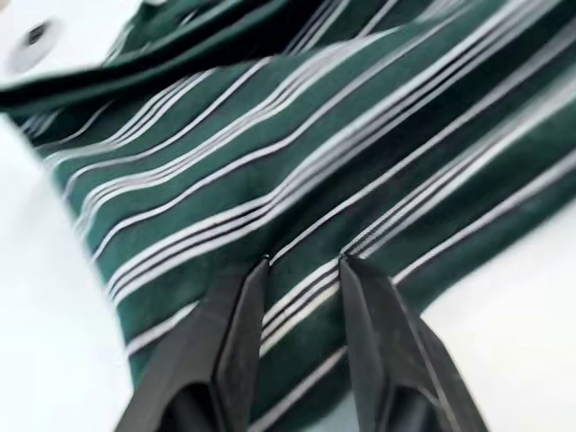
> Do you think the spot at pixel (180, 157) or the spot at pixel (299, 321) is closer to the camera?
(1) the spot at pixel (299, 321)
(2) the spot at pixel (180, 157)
1
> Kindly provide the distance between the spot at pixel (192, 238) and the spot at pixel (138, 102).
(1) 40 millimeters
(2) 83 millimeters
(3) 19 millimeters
2
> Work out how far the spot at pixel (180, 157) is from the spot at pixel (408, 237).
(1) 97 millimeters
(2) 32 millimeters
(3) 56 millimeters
1
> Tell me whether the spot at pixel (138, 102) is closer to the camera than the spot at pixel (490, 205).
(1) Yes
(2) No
2
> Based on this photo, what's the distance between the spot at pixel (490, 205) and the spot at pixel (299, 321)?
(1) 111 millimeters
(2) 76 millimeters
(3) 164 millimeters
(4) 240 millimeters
2
